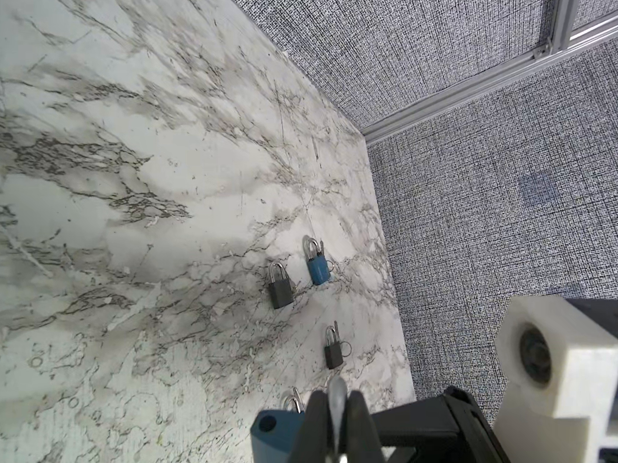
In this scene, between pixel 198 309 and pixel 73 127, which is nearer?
pixel 73 127

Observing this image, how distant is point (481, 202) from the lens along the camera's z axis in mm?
724

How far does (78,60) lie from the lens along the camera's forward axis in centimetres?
25.5

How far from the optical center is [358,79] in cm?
70.2

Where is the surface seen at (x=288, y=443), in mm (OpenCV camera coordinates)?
(-7, 75, 121)

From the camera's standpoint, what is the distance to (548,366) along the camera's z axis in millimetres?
104

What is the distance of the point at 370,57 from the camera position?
2.142 ft

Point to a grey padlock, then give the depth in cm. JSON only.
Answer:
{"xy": [280, 281], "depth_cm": 37.6}

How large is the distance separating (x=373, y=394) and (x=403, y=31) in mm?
634

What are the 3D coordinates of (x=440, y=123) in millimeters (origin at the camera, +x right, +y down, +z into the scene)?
(348, -265, 802)

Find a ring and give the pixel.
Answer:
(346, 349)

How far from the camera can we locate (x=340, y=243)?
0.56 m

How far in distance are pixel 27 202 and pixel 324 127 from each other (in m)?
0.50

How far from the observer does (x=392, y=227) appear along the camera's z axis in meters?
0.83

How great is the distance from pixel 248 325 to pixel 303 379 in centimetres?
10.5

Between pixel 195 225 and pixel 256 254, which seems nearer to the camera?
pixel 195 225

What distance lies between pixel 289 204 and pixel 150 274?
8.86 inches

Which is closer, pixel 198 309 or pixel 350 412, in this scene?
pixel 350 412

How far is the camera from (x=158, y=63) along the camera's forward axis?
317 millimetres
